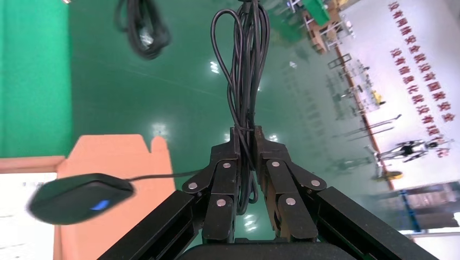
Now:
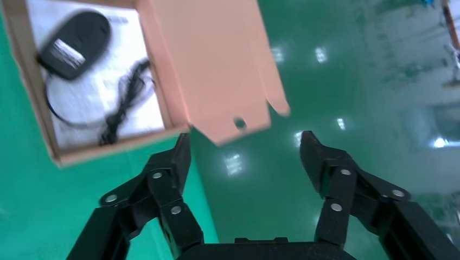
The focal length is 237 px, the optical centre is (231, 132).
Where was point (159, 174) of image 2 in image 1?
on the gripper
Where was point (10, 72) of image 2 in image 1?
out of view
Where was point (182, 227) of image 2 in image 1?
on the gripper
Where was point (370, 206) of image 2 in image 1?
on the gripper
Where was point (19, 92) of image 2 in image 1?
out of view
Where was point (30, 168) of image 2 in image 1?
out of view
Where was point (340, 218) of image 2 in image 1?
on the gripper
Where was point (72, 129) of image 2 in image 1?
out of view
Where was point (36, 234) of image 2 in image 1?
out of view
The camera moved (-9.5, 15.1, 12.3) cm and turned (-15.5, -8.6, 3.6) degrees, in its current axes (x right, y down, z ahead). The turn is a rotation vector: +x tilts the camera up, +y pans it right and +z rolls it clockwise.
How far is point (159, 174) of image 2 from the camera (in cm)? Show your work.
In image 1: it moves with the camera, so can't triangulate
Depth by eye: about 11.0 cm
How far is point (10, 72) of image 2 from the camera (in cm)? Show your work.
In image 1: out of view, so can't triangulate
Depth by eye: about 29.3 cm
